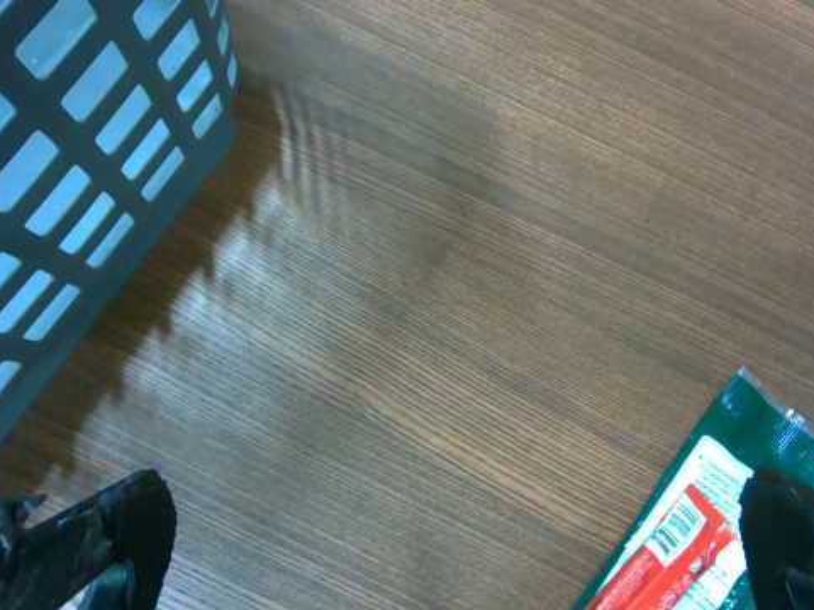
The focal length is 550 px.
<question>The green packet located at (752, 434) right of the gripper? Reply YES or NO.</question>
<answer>YES</answer>
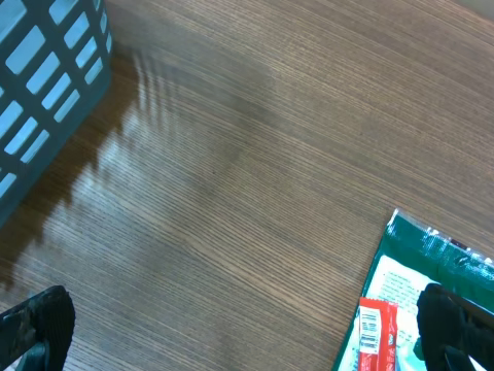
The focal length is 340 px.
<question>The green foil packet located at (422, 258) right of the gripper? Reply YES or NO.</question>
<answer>YES</answer>
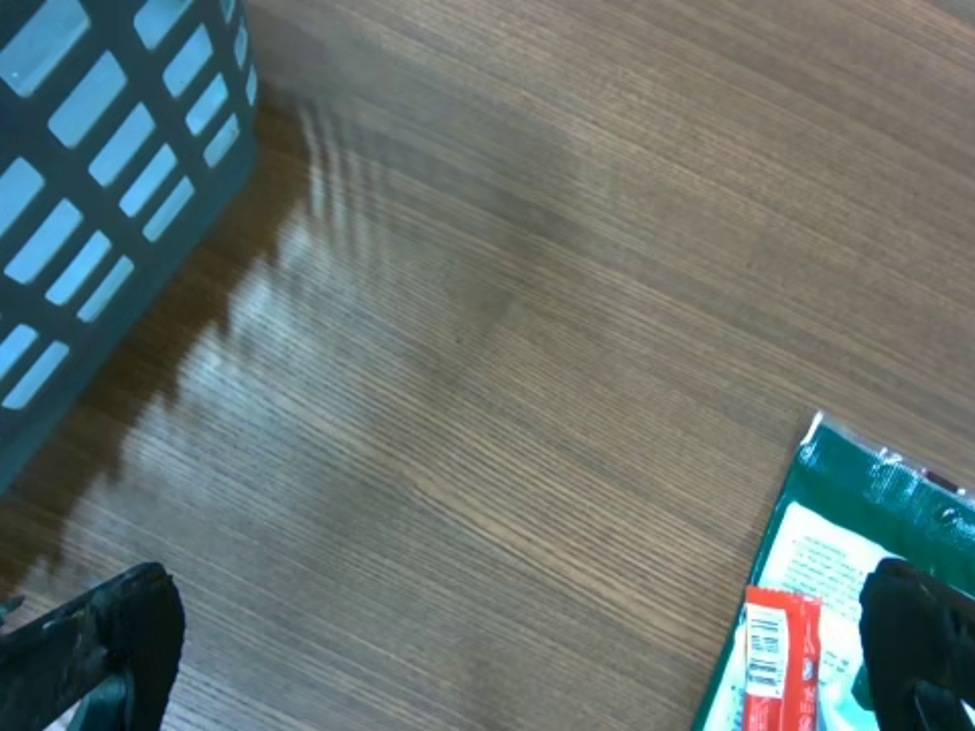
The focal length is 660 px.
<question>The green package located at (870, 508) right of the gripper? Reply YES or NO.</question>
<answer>YES</answer>
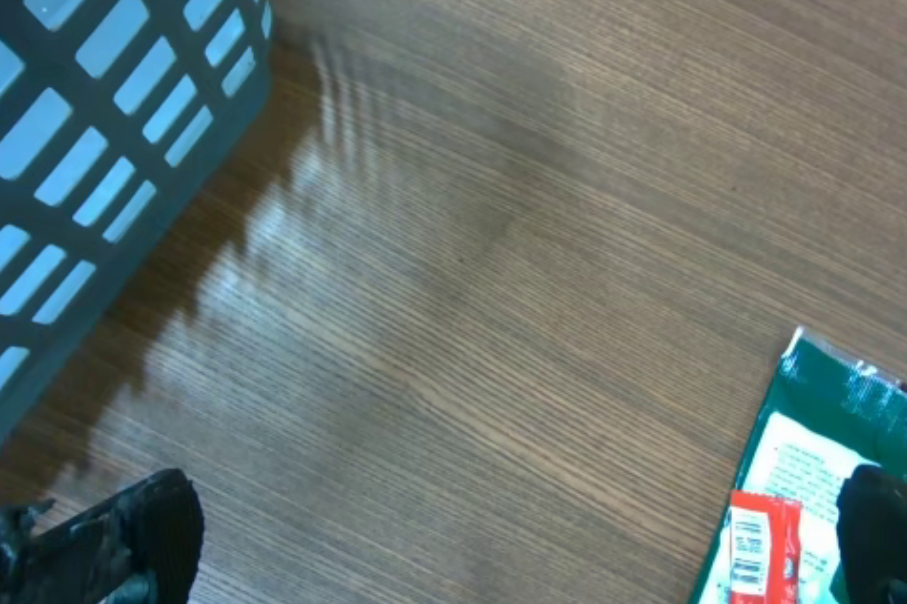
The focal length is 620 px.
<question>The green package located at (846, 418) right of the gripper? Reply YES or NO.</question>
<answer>YES</answer>
